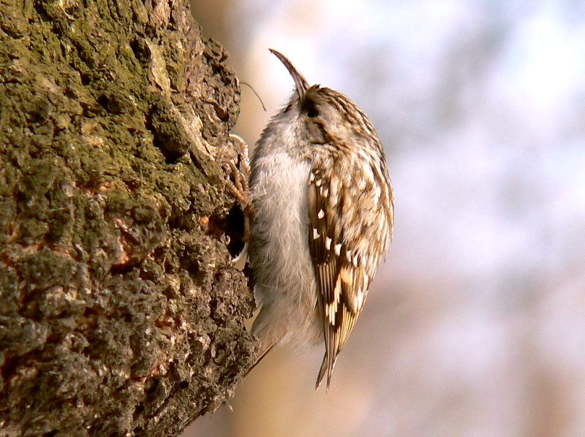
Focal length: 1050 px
Jaw opening for the bird?
4 cm

Compute the depth of the bird in camera coordinates.
27 cm

